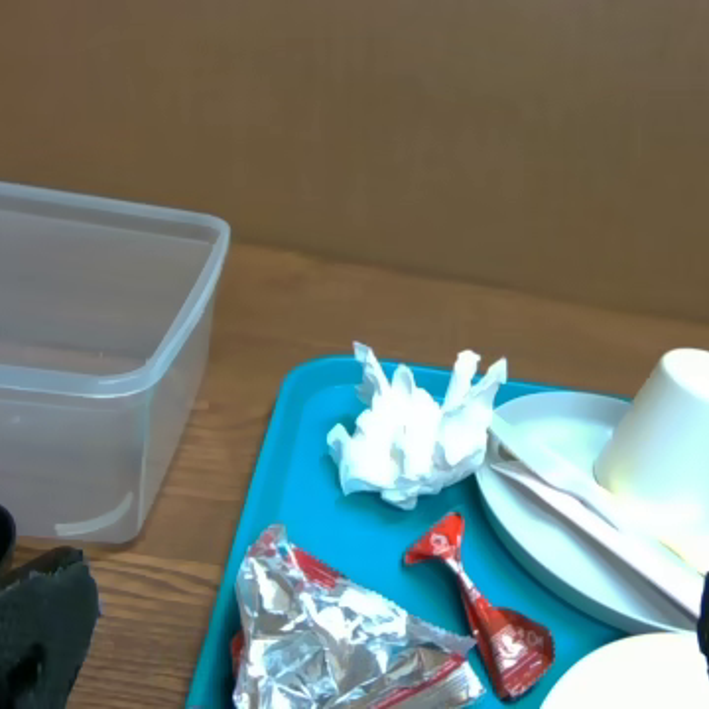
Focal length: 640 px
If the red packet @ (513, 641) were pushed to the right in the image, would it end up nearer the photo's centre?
no
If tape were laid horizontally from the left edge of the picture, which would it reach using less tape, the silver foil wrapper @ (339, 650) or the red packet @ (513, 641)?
the silver foil wrapper
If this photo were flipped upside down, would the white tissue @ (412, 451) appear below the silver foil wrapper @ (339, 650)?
yes
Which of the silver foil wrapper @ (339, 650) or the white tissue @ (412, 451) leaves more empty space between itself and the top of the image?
the silver foil wrapper
